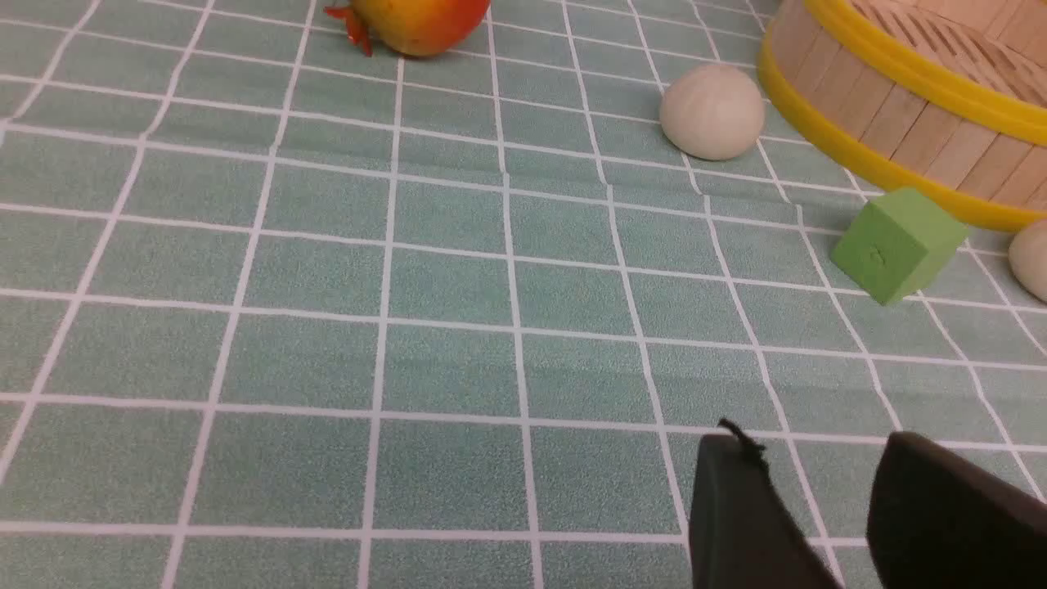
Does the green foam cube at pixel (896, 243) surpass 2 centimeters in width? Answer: Yes.
